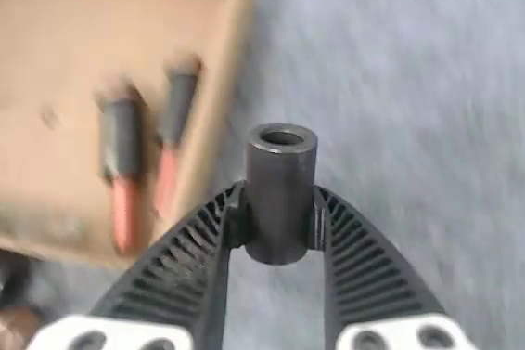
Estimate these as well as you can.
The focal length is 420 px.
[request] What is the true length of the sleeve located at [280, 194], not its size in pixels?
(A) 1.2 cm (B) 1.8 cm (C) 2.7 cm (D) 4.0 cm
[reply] (D)
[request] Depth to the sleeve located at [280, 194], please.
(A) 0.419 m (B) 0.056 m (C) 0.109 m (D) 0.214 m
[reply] (C)
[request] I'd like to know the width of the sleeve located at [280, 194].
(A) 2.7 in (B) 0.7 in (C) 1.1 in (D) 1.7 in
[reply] (B)
